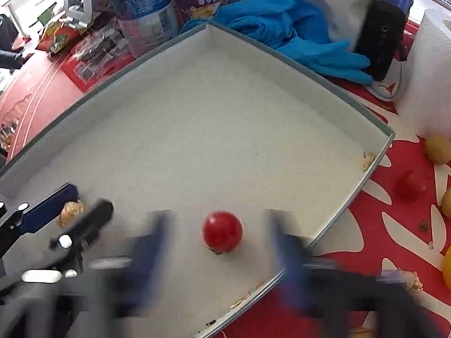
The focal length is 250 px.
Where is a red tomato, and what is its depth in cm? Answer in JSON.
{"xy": [221, 228], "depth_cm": 13.3}
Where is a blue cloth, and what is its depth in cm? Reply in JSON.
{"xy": [287, 24], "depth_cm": 21.6}
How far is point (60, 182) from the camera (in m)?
0.191
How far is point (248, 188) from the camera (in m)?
0.171
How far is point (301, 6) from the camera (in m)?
0.206
